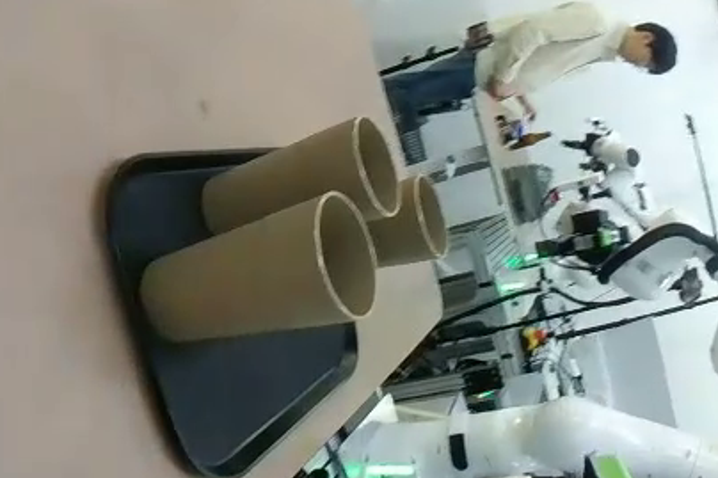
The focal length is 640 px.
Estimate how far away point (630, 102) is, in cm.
315.0
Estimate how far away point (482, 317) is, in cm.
246.4
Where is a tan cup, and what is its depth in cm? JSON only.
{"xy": [297, 267], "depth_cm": 37.7}
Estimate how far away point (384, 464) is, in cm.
94.5
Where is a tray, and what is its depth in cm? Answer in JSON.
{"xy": [230, 395], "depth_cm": 52.2}
